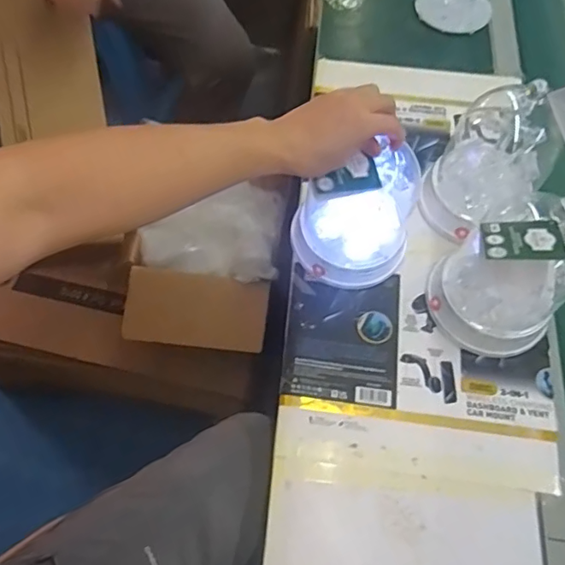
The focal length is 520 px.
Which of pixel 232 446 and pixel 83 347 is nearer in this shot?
pixel 232 446

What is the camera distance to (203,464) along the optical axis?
589 mm

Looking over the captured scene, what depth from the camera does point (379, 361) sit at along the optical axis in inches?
25.70

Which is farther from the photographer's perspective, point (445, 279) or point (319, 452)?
point (445, 279)

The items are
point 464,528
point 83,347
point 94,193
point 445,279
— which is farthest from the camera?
point 83,347

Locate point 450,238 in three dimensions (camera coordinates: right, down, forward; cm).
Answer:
(23.1, -5.9, 72.7)

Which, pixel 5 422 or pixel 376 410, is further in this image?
pixel 5 422

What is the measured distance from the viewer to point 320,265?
68.5cm

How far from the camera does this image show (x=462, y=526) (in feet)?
1.868

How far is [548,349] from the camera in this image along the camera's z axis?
26.44 inches

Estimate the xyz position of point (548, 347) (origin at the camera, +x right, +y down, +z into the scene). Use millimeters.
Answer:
(339, 83, 673)

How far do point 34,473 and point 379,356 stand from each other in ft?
3.139

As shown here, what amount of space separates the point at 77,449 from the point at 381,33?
3.587 feet

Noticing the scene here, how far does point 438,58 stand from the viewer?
0.972 meters

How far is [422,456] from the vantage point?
60.2 centimetres

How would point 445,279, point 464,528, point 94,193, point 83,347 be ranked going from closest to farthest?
point 94,193
point 464,528
point 445,279
point 83,347

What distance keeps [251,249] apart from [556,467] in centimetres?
56.6

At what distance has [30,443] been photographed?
121.2 cm

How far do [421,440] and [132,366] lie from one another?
30.45 inches

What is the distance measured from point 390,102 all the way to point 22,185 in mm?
349

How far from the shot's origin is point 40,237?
350 millimetres

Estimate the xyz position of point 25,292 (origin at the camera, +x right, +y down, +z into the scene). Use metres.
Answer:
(-0.594, 0.024, 1.198)

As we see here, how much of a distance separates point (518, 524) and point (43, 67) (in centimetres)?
111.5
